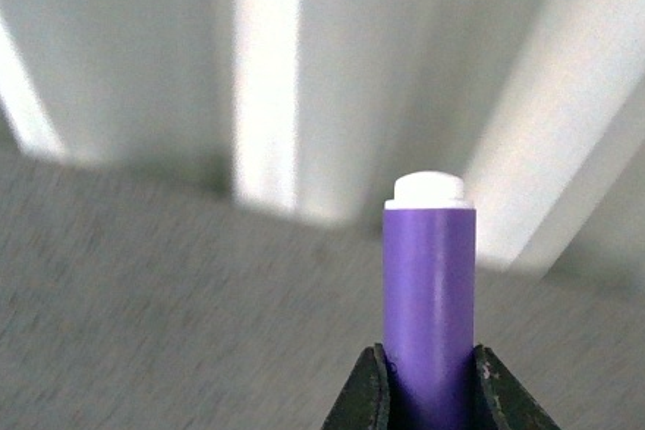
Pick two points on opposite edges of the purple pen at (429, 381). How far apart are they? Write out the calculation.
Actual span ~ 1.2 cm
Edges: (394, 381), (470, 383)
Apparent span = sqrt((470 - 394)**2 + (383 - 381)**2) = 76 px
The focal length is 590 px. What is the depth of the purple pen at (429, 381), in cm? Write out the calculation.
Distance = focal length * actual span / apparent span = 590 * 1.2 / 76 = 9.3 cm
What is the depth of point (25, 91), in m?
0.36
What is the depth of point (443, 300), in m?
0.09
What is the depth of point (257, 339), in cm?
33.1
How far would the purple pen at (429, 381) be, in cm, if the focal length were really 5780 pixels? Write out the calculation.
Distance = focal length * actual span / apparent span = 5780 * 1.2 / 76 = 91.3 cm
